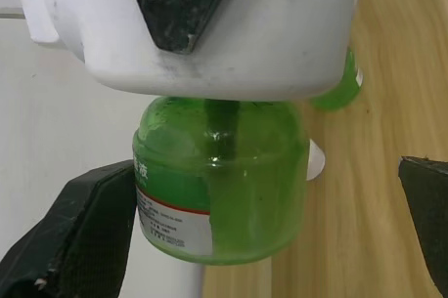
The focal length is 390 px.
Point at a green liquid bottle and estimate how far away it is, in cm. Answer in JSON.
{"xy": [219, 177], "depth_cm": 8.6}
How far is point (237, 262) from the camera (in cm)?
9.5
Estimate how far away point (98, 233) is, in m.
0.07
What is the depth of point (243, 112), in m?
0.09
